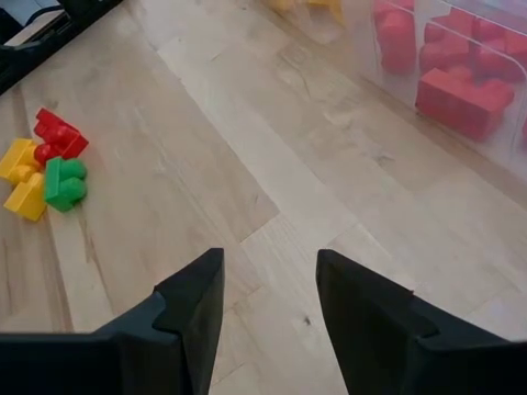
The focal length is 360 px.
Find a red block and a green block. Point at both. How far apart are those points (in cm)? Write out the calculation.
Red block: pixel (65, 144), depth: about 46.8 cm
Green block: pixel (65, 175), depth: about 43.1 cm
Difference in the image plane: about 4.7 cm
Depth difference = 46.8 - 43.1 = 3.7 cm
Total distance = sqrt(difference in the image plane^2 + depth difference^2) = sqrt(4.7^2 + 3.7^2) = 6.0 cm
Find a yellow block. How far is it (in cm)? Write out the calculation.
Position in the image: (18, 165)
Opposite edges: (9, 180), (34, 143)
Size in pixels = sqrt((34 - 9)^2 + (180 - 143)^2) = 45 px
Real size: about 5.9 cm
Depth = focal length * real size / size in pixels = 360 * 5.9 / 45 = 47.2 cm
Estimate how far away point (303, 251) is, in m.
0.304
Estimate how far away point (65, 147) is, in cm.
46.8
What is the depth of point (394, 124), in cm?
32.8
